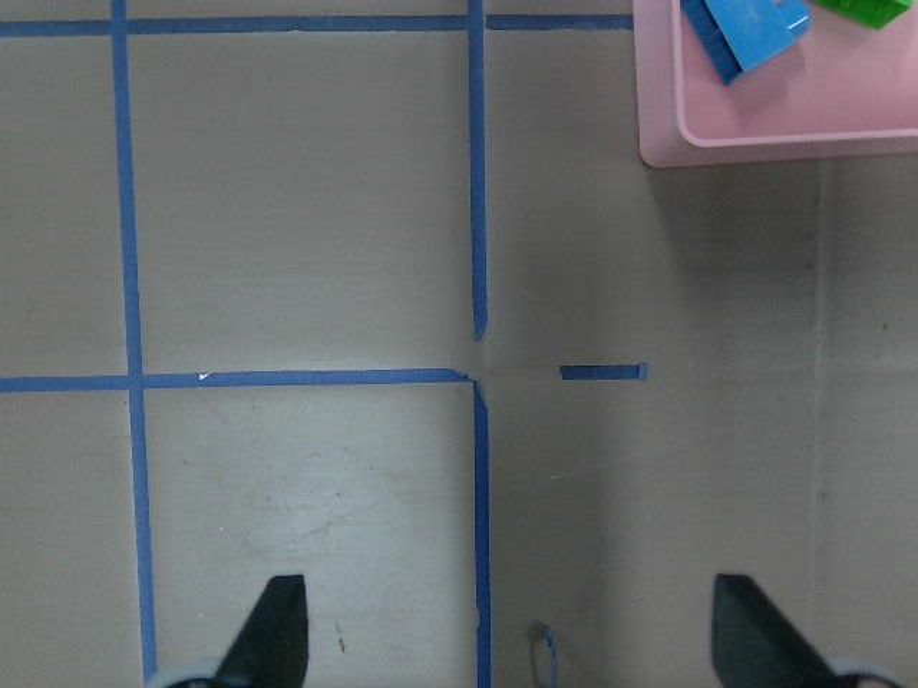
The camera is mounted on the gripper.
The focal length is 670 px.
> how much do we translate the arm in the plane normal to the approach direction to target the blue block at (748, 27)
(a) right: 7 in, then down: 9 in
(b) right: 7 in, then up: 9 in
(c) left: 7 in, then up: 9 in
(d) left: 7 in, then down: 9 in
b
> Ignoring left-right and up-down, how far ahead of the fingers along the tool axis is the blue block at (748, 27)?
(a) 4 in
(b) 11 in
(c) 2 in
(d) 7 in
b
